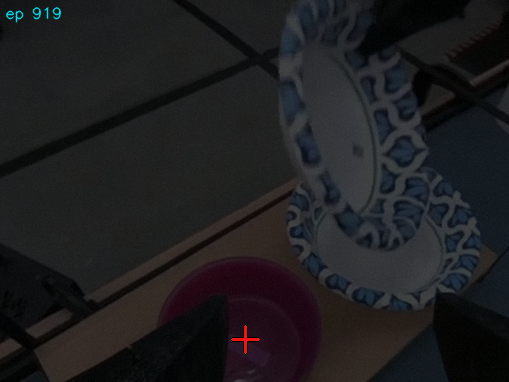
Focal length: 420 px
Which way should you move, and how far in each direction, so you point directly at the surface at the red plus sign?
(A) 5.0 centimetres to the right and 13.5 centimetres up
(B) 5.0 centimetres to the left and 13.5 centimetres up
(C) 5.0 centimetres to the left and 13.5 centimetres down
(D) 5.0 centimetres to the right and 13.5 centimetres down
C
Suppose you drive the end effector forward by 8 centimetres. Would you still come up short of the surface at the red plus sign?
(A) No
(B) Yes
B
